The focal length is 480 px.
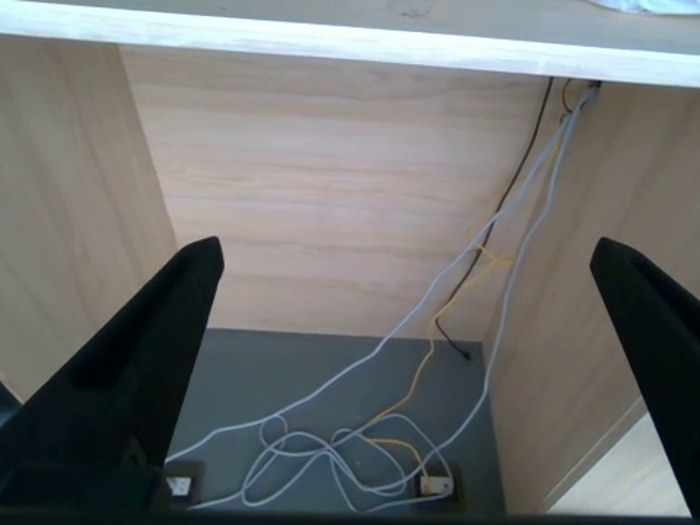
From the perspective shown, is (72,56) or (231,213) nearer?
(72,56)

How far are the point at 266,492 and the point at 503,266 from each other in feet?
2.420

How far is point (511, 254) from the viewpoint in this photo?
108.0 cm

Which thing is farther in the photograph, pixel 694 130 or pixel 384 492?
pixel 384 492

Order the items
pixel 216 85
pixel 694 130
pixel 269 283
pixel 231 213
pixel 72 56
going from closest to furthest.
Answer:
pixel 694 130, pixel 72 56, pixel 216 85, pixel 231 213, pixel 269 283

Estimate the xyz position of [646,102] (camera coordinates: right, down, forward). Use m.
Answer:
(0.400, -0.214, 0.637)

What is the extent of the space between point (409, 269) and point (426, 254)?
2.44 inches

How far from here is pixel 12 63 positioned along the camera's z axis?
61.1cm

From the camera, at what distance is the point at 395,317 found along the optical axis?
1.269 metres

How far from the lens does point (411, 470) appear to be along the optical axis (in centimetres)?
110.5

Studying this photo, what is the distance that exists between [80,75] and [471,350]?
3.412 ft

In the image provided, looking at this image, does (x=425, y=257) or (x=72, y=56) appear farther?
(x=425, y=257)

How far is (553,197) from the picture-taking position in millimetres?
903

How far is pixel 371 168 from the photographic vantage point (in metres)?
0.961

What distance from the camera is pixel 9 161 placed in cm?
61.9

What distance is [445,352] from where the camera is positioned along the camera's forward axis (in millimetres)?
1288

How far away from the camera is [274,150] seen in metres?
0.946

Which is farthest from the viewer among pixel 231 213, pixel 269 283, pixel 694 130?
pixel 269 283

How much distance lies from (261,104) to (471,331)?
78.5 cm

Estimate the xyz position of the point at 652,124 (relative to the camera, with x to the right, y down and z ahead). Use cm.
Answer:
(39.7, -18.0, 61.9)

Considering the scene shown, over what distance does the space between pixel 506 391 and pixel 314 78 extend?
78.6cm

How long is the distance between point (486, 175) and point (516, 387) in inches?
18.09

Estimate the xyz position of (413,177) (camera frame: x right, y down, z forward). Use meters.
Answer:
(0.130, -0.167, 0.968)
